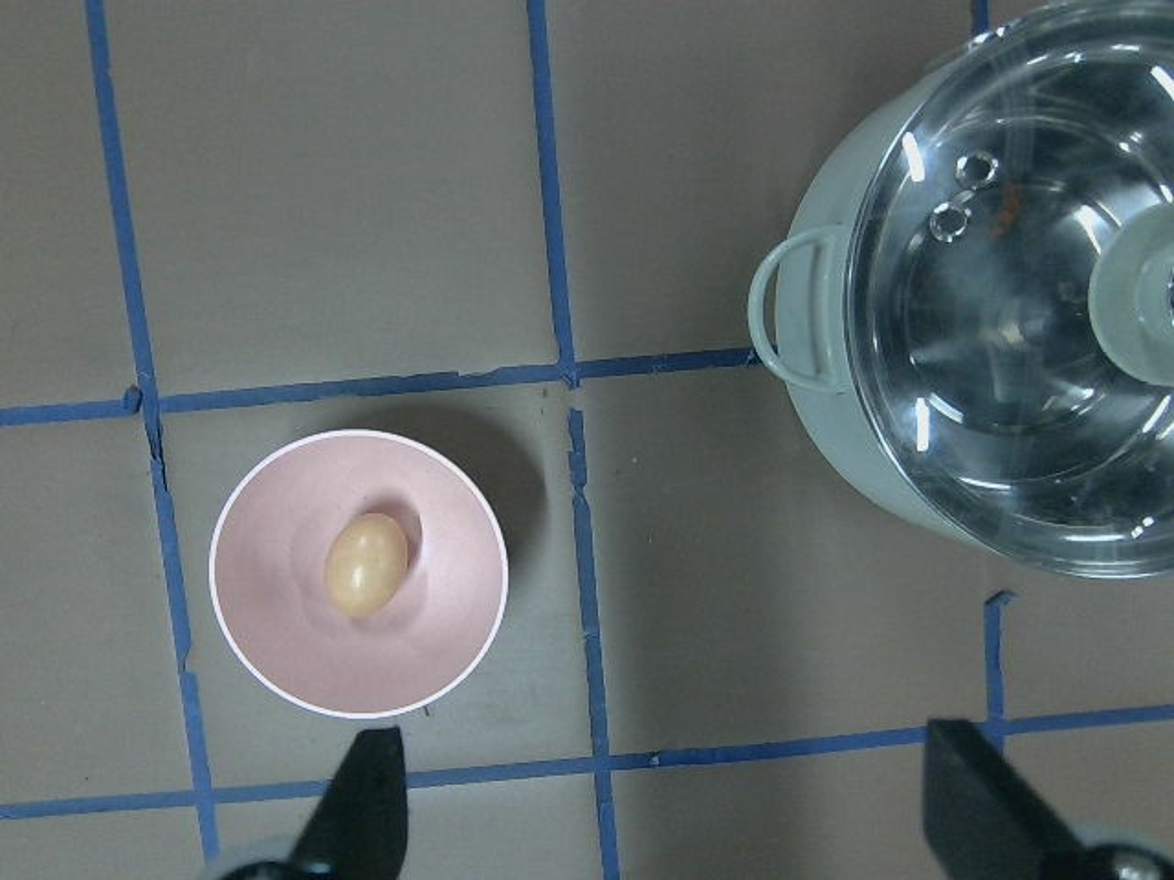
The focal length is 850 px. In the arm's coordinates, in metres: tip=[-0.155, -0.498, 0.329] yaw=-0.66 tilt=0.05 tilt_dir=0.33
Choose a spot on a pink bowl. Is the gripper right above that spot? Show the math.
Pink bowl: pixel (386, 664)
Where the gripper would land: (603, 499)
Error right in the picture ≈ -0.123 m
Error up in the picture ≈ -0.085 m
Picture right, in the arm's axes = (cos(yaw), sin(yaw)) = (cos(-0.66), sin(-0.66)) = (0.790, -0.613)
Picture up, in the arm's axes = (-sin(yaw), cos(yaw)) = (0.613, 0.790)
Move = error right × picture right + error up × picture up = -0.123 × (0.790, -0.613) + (-0.085) × (0.613, 0.790) = (-0.149, 0.008) m
Goal = tip + move = (-0.155, -0.498) + (-0.149, 0.008) = (-0.304, -0.490) m
Length of the move = √((-0.149)² + 0.008²) = 0.149 m
Lined up (within 0.02 m)? 0.149 ≥ 0.02, so no
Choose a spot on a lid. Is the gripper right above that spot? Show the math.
Lid: pixel (1013, 266)
Where the gripper would land: (603, 499)
Error right in the picture ≈ 0.212 m
Error up in the picture ≈ 0.123 m
Picture right, in the arm's axes = (cos(yaw), sin(yaw)) = (cos(-0.66), sin(-0.66)) = (0.790, -0.613)
Picture up, in the arm's axes = (-sin(yaw), cos(yaw)) = (0.613, 0.790)
Move = error right × picture right + error up × picture up = 0.212 × (0.790, -0.613) + 0.123 × (0.613, 0.790) = (0.243, -0.033) m
Goal = tip + move = (-0.155, -0.498) + (0.243, -0.033) = (0.088, -0.531) m
Length of the move = √(0.243² + (-0.033)²) = 0.245 m
Lined up (within 0.02 m)? 0.245 ≥ 0.02, so no
